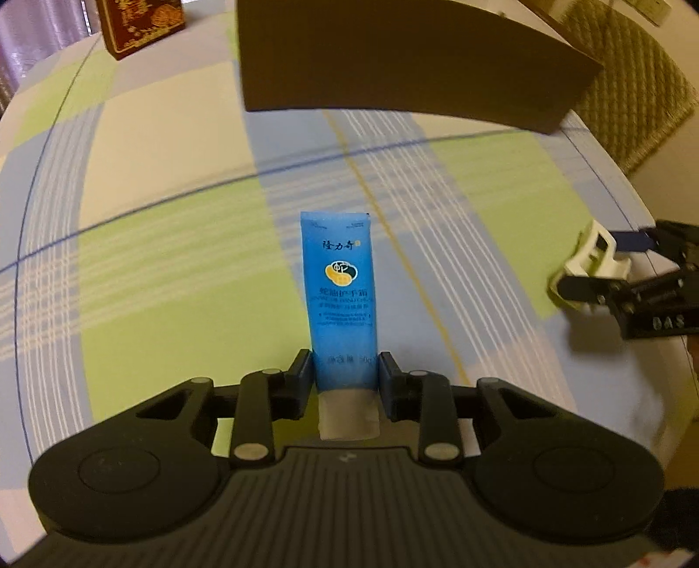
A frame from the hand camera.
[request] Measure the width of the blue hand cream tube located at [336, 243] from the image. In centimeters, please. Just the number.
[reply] 3.0
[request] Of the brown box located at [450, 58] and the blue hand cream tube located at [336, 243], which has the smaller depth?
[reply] blue hand cream tube
